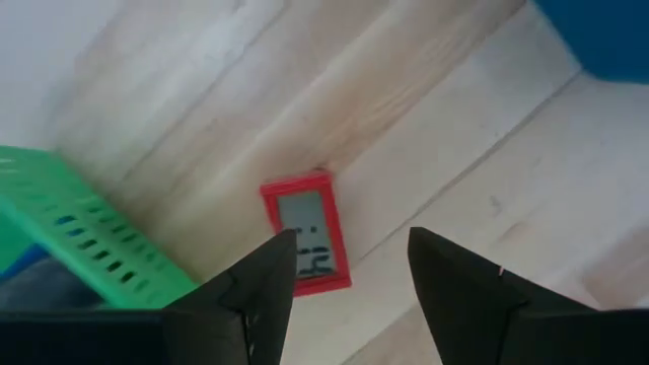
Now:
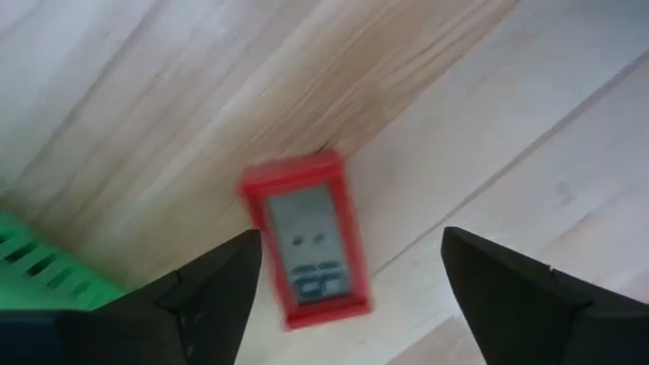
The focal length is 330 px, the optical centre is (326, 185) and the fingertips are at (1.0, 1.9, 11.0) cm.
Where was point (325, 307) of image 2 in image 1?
[316, 281]
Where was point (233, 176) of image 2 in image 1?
[256, 185]
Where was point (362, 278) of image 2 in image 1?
[343, 260]
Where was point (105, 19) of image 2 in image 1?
[185, 88]
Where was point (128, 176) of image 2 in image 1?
[189, 183]
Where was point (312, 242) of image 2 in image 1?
[308, 232]
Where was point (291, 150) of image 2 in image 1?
[296, 168]
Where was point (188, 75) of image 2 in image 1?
[232, 120]
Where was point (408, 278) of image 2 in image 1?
[382, 265]
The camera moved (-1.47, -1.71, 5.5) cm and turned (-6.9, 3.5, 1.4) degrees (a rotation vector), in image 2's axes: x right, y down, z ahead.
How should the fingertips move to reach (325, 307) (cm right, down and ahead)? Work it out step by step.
In image 1: (316, 281)
Lens distortion: small
Corrected for the turn = (316, 281) rotated by (6.9, -3.5, -1.4) degrees = (298, 240)
Shift in y = 240 − 307 = -67 px
Pixels from centre = 240 − 185 = 55 px
Depth = (focal length × move down − pixels from centre × move ahead) ÷ shift = (330 × (-1.71) − 55 × 5.5) ÷ (-67) = (-564.3 − 302.5) ÷ (-67) = -866.8 ÷ (-67) = 12.9 cm
Right of the camera = (x − centre x) × depth ÷ focal length = (325 − 326) × 12.9 ÷ 330 = 0.0 cm
Down from the camera = (y − centre y) × depth ÷ focal length = (307 − 185) × 12.9 ÷ 330 = 4.8 cm
Offset = (right, down, depth) − fingertips = (0.0, 4.8, 12.9) − (1.0, 1.9, 11.0) = (-1.0, 2.9, 1.9) cm
If I closed now, would that point be between the fingertips? no
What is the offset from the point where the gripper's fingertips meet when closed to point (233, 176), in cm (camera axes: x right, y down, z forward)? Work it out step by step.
In image 1: (256, 185)
Lens distortion: small
Corrected for the turn = (256, 185) rotated by (6.9, -3.5, -1.4) degrees = (234, 147)
Shift in y = 147 − 176 = -29 px
Pixels from centre = 147 − 185 = -38 px
Depth = (focal length × move down − pixels from centre × move ahead) ÷ shift = (330 × (-1.71) − (-38) × 5.5) ÷ (-29) = (-564.3 − (-209)) ÷ (-29) = -355.3 ÷ (-29) = 12.3 cm
Right of the camera = (x − centre x) × depth ÷ focal length = (233 − 326) × 12.3 ÷ 330 = -3.5 cm
Down from the camera = (y − centre y) × depth ÷ focal length = (176 − 185) × 12.3 ÷ 330 = -0.3 cm
Offset = (right, down, depth) − fingertips = (-3.5, -0.3, 12.3) − (1.0, 1.9, 11.0) = (-4.5, -2.2, 1.3) cm
If I closed now, would that point be between the fingertips? no
